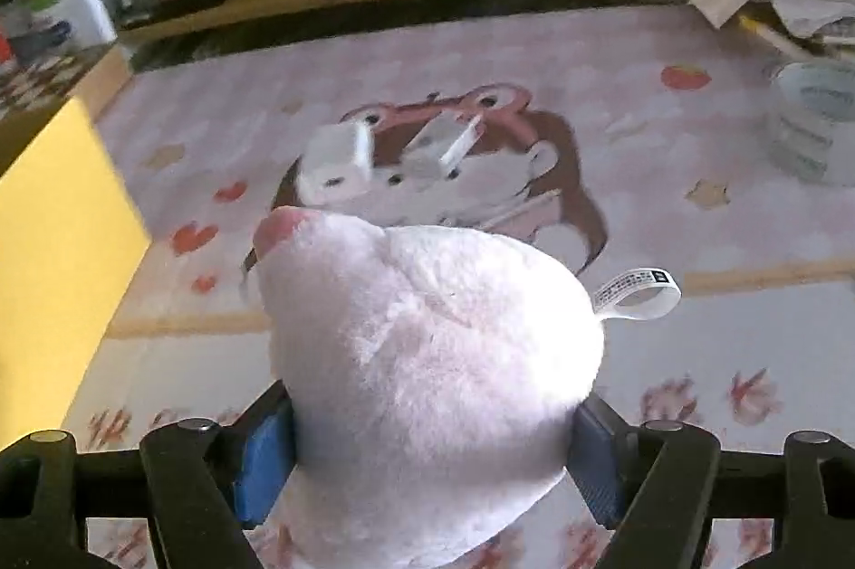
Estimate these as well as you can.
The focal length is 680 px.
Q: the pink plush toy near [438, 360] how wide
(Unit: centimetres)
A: about 5.6 cm
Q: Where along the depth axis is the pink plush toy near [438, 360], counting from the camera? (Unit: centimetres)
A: about 11.1 cm
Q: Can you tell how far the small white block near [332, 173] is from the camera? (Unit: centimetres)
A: about 41.8 cm
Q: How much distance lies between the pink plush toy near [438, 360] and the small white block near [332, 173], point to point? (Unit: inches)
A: about 12.5 in
